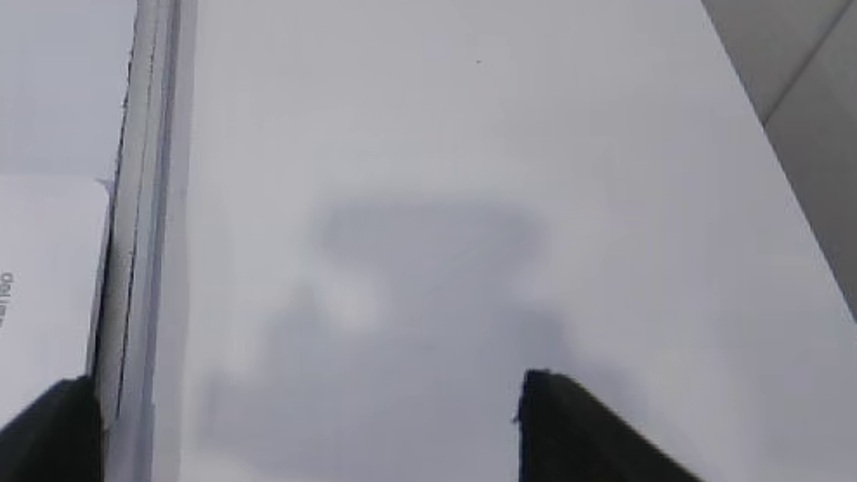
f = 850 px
How far would the fingers have to move in a straight line to touch the white eraser?
Close to 204 mm.
